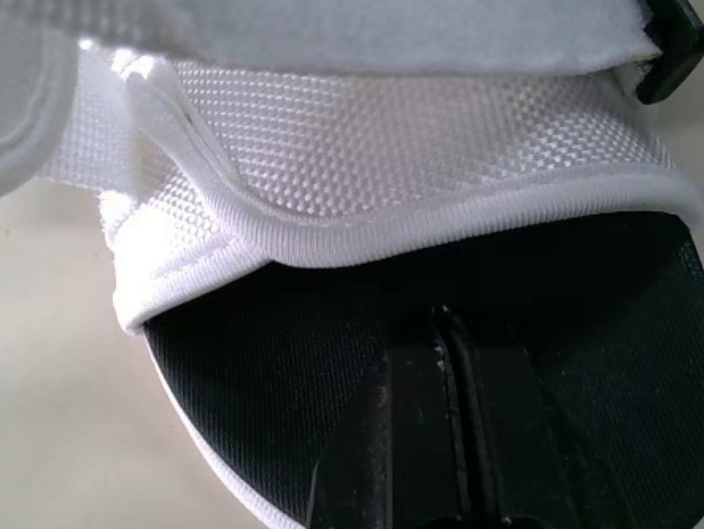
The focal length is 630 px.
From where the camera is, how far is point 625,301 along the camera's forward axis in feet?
0.332

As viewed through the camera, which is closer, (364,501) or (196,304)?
(364,501)

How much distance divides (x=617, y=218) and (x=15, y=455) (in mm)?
118

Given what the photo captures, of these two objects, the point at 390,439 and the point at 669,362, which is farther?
the point at 669,362

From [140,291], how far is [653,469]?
86 millimetres

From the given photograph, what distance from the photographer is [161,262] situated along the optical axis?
0.333ft

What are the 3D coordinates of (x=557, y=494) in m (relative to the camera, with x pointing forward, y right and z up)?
(0.056, 0.019, -0.021)

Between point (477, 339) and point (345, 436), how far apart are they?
0.023m

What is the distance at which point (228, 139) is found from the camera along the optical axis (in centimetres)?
9.1

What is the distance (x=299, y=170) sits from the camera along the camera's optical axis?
0.088 meters

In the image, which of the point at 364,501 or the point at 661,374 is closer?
the point at 364,501

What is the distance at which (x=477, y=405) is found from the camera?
0.212 feet

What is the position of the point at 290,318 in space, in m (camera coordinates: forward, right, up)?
(0.102, -0.010, -0.009)

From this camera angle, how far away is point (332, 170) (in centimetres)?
8.8

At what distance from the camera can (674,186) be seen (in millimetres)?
99

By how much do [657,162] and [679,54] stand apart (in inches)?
0.66

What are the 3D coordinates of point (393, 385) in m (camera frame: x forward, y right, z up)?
(0.073, 0.005, -0.014)

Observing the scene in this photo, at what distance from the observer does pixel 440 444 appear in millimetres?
63

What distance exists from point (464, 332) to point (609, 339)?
0.099 ft

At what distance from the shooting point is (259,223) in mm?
88
